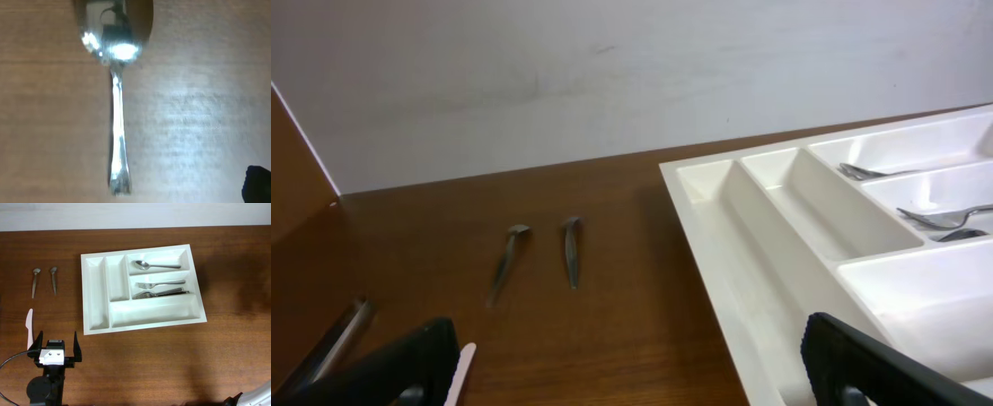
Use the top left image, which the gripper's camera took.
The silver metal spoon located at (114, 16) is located 8.7 centimetres from the end effector's fingertips.
